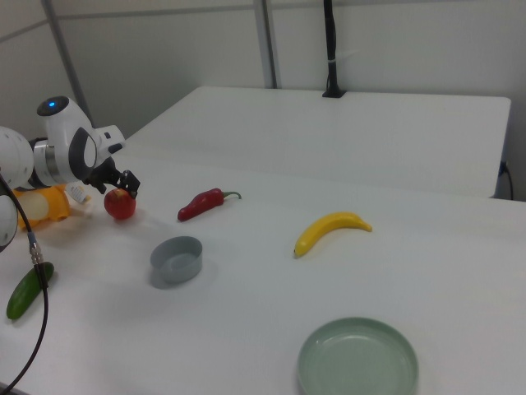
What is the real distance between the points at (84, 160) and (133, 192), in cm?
27.1
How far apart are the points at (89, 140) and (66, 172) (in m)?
0.09
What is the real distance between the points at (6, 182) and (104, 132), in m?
0.42
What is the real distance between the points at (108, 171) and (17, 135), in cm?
39.6
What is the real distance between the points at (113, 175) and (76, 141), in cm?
20.9
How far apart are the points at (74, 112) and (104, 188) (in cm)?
33.1
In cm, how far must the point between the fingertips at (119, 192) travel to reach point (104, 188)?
4.4
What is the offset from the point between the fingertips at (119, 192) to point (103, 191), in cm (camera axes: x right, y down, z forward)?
-4.4, -0.4, 0.2
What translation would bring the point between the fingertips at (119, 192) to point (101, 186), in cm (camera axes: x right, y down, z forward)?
-4.6, -1.7, -0.8
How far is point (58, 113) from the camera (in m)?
1.02
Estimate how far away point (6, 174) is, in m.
0.76
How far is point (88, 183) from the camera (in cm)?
129.4
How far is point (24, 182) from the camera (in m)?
0.82
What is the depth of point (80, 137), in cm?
104.0
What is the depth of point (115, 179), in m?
1.24
